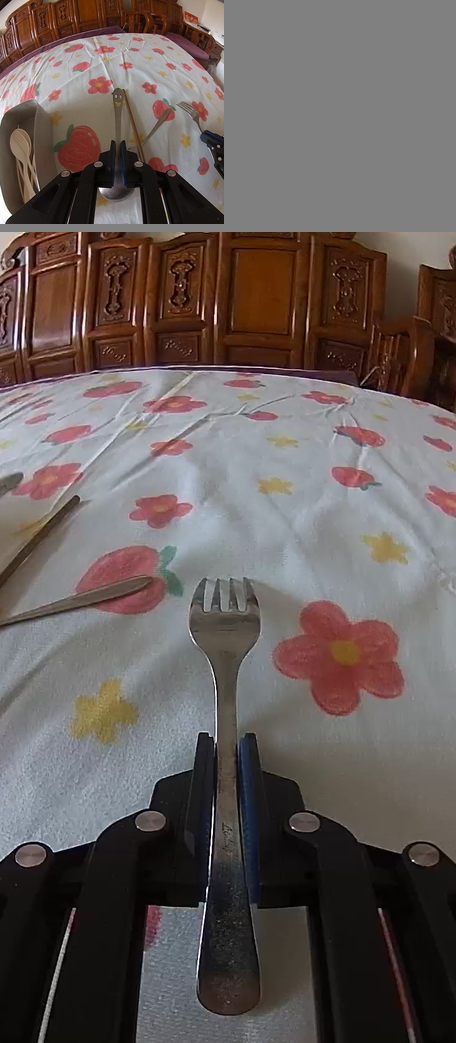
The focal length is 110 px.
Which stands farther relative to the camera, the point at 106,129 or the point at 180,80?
the point at 180,80

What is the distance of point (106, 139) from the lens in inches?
6.53

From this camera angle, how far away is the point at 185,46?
1.927ft

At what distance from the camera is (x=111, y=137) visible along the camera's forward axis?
0.547ft

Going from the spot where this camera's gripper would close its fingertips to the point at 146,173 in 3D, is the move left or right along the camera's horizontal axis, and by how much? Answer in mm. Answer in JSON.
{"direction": "right", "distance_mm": 17}

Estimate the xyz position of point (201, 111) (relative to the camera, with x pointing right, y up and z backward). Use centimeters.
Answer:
(21.1, 0.3, -18.4)

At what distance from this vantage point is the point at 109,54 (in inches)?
11.71

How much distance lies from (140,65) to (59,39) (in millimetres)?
958

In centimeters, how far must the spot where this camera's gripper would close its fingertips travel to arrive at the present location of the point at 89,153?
5.6

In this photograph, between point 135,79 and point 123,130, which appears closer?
point 123,130

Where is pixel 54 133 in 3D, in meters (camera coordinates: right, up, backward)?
(-0.106, -0.039, -0.173)

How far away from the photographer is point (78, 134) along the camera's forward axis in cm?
17.1

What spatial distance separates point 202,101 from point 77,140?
0.301m

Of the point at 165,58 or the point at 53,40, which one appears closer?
the point at 165,58

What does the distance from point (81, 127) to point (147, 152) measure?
0.117 meters

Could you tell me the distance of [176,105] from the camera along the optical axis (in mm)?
194

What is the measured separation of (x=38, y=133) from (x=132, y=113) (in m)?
0.160

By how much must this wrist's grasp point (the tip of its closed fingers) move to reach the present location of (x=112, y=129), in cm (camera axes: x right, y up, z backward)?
(-0.7, 1.2, -4.6)

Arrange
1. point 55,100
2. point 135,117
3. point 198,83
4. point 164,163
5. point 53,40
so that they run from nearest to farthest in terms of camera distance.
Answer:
1. point 164,163
2. point 135,117
3. point 55,100
4. point 198,83
5. point 53,40

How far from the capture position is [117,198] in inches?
3.44

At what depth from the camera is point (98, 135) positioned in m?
0.169

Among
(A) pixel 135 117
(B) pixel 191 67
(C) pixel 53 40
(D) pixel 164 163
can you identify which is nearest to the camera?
(D) pixel 164 163

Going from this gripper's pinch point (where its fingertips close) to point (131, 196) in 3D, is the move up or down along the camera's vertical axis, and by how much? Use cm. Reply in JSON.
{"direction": "down", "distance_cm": 8.2}

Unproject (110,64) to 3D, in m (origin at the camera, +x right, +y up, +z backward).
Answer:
(-0.004, 0.131, -0.270)

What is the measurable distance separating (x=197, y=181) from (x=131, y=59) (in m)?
0.340

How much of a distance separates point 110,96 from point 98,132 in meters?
0.077

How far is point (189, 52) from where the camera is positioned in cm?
57.6
